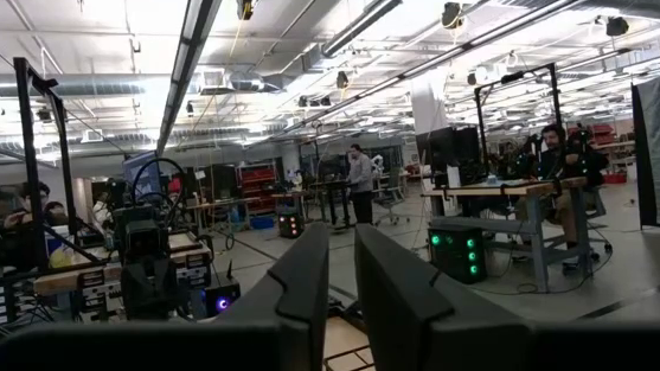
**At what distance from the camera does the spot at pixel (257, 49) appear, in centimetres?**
457.3 centimetres from the camera.

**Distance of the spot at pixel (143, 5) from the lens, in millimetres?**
Roughly 3264 millimetres.

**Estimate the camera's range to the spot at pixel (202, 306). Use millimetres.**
About 1972 millimetres.

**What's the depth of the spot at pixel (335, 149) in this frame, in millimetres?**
Looks like 6217 millimetres.

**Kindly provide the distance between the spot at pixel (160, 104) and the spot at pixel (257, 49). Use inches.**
Close to 65.9 inches.

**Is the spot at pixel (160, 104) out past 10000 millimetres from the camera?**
no

